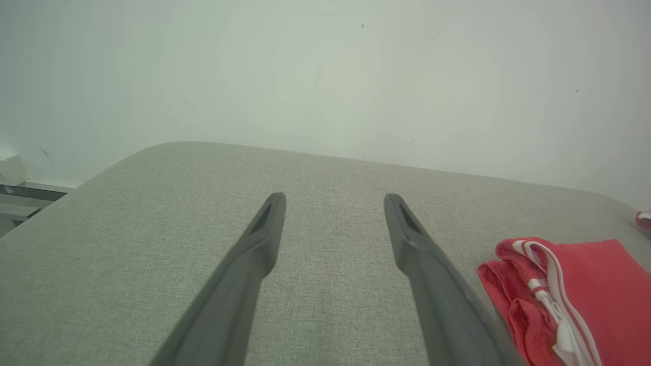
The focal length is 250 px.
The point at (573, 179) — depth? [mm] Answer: ~725 millimetres
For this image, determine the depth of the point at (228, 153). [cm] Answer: ~44.4 centimetres
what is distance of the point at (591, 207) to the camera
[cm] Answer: ~42.4 centimetres
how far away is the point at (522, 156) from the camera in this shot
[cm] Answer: ~68.7 centimetres
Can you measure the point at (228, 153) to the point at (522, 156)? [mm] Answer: ~775 millimetres
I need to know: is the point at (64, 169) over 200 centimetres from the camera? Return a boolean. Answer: false
